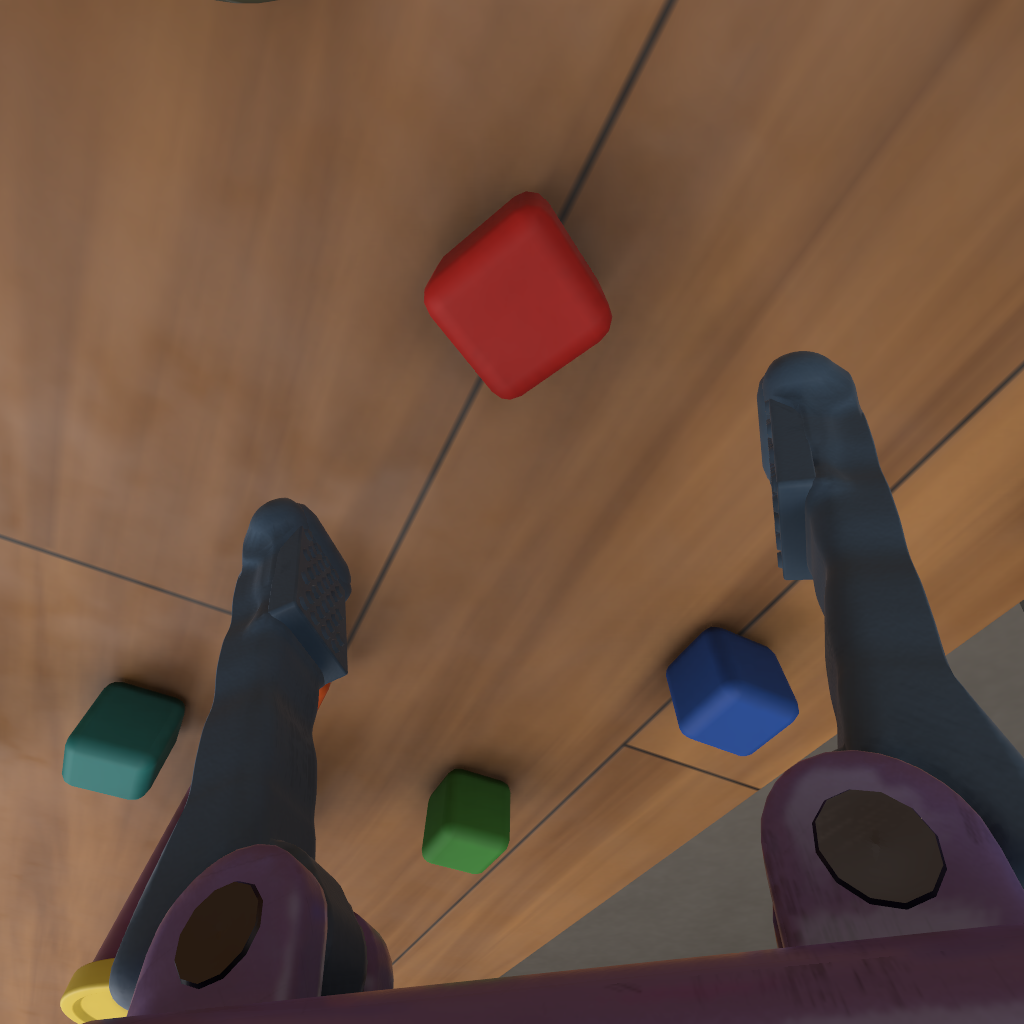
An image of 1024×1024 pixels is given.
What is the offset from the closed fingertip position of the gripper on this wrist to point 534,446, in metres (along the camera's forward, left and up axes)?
(0.053, -0.003, 0.014)

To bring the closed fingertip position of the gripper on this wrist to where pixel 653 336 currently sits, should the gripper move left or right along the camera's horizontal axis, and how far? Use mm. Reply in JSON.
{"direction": "right", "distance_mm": 37}

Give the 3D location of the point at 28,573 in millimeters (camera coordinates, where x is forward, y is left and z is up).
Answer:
(223, 186, -24)

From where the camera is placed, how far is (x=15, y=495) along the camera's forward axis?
0.203 metres

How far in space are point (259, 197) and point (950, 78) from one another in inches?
6.59

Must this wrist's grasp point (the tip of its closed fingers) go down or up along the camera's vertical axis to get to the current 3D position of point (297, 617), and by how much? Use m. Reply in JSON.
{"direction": "down", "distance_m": 0.027}

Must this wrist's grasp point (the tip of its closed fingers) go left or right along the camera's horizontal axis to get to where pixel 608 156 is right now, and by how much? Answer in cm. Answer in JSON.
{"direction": "right", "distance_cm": 1.9}

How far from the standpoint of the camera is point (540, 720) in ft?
0.888

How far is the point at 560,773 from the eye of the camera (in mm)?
295

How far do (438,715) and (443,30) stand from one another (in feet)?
0.809

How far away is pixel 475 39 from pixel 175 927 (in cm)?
16.8

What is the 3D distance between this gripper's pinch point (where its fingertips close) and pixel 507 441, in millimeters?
55

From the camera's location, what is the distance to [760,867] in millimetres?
1971

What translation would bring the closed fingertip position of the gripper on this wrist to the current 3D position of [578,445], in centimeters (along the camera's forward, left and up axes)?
(5.3, -1.7, 1.4)

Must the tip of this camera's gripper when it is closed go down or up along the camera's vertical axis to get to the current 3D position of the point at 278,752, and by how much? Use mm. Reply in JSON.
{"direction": "down", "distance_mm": 43}

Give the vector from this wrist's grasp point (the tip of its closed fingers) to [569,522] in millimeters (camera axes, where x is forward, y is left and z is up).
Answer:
(70, -16, -11)

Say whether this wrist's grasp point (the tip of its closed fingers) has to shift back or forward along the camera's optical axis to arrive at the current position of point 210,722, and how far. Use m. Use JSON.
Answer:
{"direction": "back", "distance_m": 0.046}

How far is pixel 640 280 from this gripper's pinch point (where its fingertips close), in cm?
6.8

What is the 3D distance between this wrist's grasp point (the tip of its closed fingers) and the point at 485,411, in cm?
5.4

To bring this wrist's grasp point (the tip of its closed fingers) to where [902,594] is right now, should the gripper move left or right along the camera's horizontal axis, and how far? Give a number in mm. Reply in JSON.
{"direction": "right", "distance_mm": 42}
